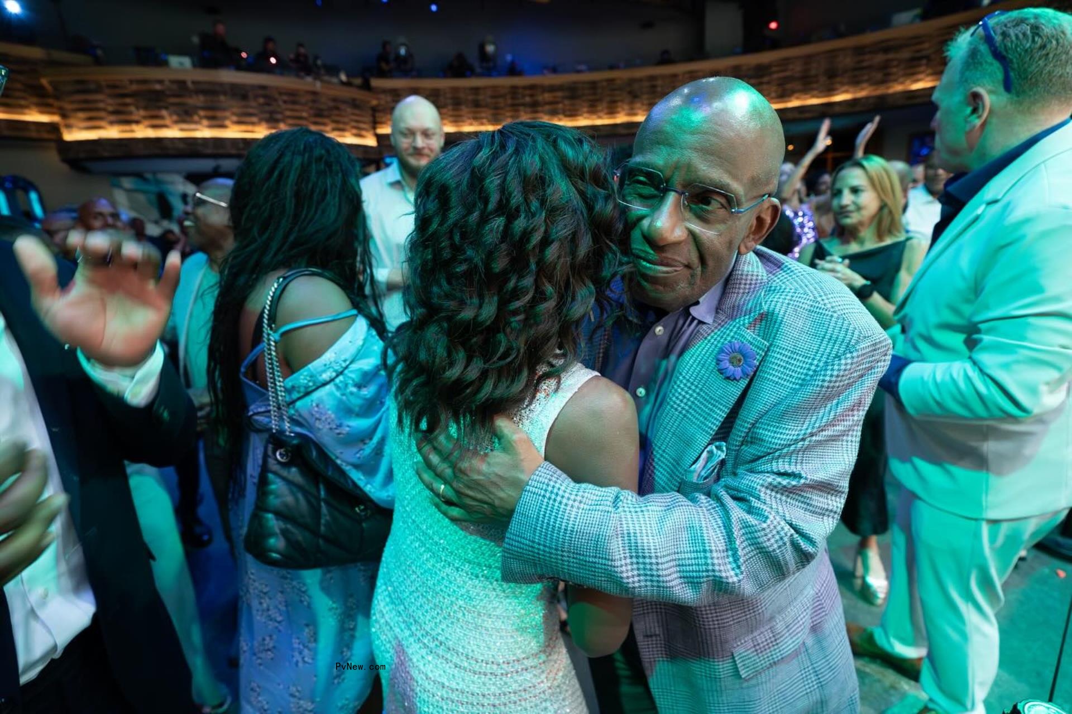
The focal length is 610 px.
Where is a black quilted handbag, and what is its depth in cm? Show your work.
Position in the image: (306, 485)
Endpoints: (276, 279), (325, 567)
Apparent size = sqrt((325 - 276)**2 + (567 - 279)**2) = 292 px
Actual size ~ 37.9 cm
Distance = focal length * actual size / apparent size = 610 * 37.9 / 292 = 79.2 cm
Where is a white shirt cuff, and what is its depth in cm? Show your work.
Position in the image: (129, 378)
Endpoints: (86, 372), (159, 380)
Apparent size = sqrt((159 - 86)**2 + (380 - 372)**2) = 73 px
Actual size ~ 7.9 cm
Distance = focal length * actual size / apparent size = 610 * 7.9 / 73 = 66.0 cm
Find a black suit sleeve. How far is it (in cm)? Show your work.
Position in the image: (153, 423)
Endpoints: (111, 430), (196, 414)
Apparent size = sqrt((196 - 111)**2 + (430 - 414)**2) = 86 px
Actual size ~ 10.1 cm
Distance = focal length * actual size / apparent size = 610 * 10.1 / 86 = 71.6 cm
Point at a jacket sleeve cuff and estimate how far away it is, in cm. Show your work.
Position in the image: (533, 525)
Endpoints: (515, 581), (551, 464)
Apparent size = sqrt((551 - 515)**2 + (581 - 464)**2) = 122 px
Actual size ~ 10.7 cm
Distance = focal length * actual size / apparent size = 610 * 10.7 / 122 = 53.5 cm
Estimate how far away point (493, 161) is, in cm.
51.9
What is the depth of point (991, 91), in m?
0.88
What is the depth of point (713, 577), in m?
0.53
